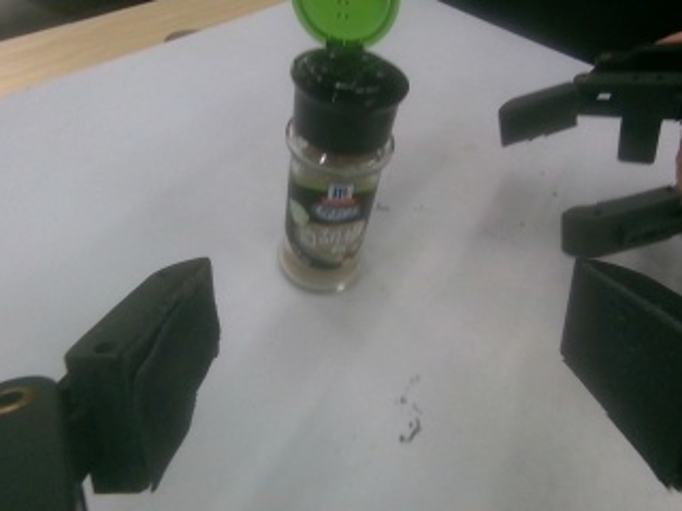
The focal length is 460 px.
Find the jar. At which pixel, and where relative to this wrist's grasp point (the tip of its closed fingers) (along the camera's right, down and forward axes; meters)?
(337, 179), offset (-0.011, -0.036, 0.061)

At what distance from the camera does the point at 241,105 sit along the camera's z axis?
0.319m

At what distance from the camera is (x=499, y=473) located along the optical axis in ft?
0.598

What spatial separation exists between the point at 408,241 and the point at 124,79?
0.225 metres

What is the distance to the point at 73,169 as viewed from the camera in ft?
0.833

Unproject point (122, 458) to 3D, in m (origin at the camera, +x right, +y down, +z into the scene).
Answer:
(-0.031, 0.029, 0.066)

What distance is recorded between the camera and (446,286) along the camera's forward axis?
24.2cm

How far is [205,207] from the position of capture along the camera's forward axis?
25.1 centimetres

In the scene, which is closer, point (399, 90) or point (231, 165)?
point (399, 90)

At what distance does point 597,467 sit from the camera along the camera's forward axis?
19.0 cm

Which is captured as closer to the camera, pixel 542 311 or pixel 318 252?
pixel 318 252

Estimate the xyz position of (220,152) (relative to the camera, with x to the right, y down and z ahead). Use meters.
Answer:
(-0.074, -0.063, 0.283)

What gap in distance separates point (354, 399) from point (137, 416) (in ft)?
0.453

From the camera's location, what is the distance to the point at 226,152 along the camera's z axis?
0.932 feet

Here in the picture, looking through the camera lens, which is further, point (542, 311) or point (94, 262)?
point (542, 311)

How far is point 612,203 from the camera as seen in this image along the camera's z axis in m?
0.182

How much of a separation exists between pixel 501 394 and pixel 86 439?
180 mm

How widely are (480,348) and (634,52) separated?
163mm
